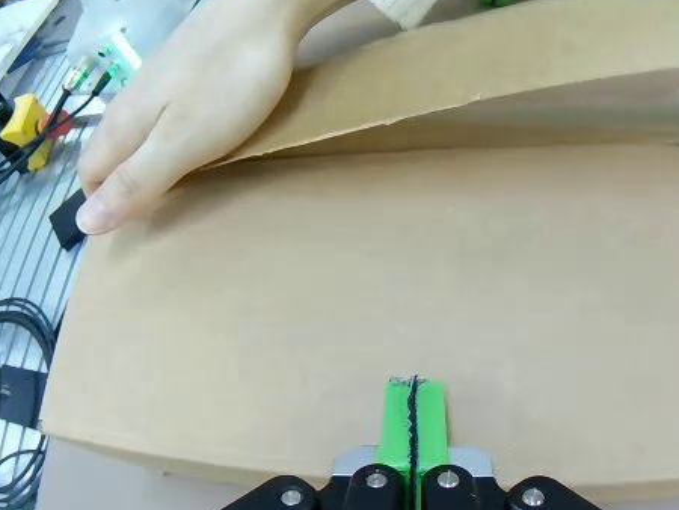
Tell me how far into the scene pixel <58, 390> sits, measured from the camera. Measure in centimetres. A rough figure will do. 20
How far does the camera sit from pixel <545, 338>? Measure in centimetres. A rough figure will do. 16
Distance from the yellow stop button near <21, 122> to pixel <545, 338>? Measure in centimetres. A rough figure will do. 70
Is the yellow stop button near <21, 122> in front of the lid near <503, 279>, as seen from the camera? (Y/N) N.
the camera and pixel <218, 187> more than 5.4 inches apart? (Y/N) Y.
